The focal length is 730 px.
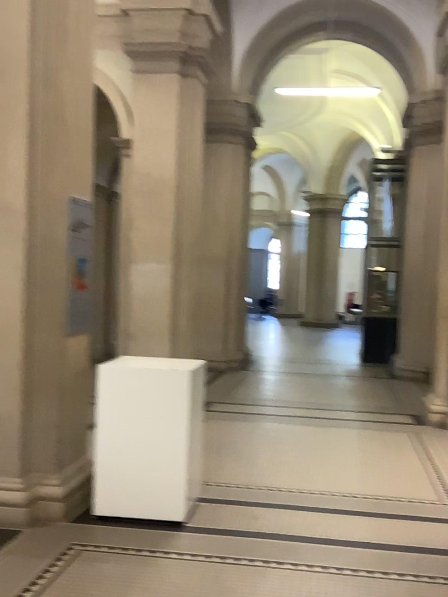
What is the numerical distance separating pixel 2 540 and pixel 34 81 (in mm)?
2763

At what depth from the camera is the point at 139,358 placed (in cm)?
477

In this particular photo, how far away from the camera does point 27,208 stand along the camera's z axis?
4.56 meters

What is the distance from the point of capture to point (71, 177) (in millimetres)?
4821

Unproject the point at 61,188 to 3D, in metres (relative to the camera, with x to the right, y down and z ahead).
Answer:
(-1.05, -0.72, 4.76)

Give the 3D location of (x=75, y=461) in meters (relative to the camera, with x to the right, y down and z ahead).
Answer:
(-1.00, 1.10, 4.92)

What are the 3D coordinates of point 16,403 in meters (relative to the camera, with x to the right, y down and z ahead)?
(-1.30, 0.66, 4.60)

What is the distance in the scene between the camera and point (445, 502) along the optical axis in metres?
4.92

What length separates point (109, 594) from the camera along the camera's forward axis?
352 centimetres

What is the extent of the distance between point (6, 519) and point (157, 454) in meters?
0.99

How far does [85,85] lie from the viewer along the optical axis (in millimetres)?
4861

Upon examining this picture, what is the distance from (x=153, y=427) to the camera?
15.2ft

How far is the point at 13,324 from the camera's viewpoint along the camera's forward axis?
4590mm

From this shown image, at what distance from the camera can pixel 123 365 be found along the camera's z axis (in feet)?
15.3

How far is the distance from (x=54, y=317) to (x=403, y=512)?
2631mm
